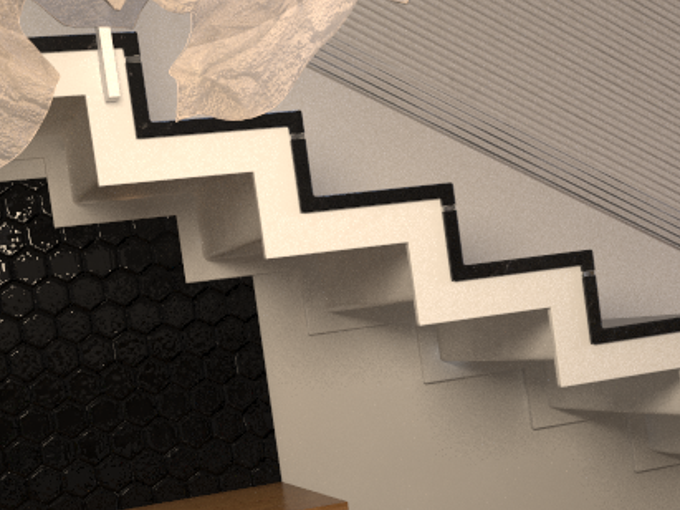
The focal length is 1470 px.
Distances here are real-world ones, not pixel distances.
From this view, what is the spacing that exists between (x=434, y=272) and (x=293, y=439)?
0.98m

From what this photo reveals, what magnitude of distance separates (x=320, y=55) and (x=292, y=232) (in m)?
0.35

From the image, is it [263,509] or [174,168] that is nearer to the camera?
[174,168]

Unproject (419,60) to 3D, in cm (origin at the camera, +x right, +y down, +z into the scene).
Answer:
(16, -38, 295)

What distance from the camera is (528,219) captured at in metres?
4.02

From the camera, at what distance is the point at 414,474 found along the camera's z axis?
388 cm

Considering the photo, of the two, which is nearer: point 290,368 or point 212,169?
point 212,169

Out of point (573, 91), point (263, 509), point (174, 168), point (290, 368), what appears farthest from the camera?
point (290, 368)

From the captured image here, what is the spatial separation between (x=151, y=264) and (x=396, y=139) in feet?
2.40

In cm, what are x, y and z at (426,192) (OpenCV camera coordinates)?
(17, -12, 298)

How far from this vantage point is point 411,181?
12.9 ft

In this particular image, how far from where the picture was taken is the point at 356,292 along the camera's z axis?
354 cm

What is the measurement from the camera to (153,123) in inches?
112

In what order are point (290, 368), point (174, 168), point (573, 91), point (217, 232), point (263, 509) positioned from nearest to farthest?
point (174, 168) → point (573, 91) → point (263, 509) → point (217, 232) → point (290, 368)

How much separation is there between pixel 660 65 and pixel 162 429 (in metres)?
1.52

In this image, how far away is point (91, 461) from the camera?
3.64 m

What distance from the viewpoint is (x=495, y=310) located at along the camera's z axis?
9.89 ft

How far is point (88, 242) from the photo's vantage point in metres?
3.68

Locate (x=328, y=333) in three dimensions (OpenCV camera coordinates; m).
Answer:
(-0.03, 0.21, 3.84)

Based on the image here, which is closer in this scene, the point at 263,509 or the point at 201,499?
the point at 263,509

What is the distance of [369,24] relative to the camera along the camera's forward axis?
115 inches

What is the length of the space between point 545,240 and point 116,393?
123 cm

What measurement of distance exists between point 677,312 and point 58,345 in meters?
1.71
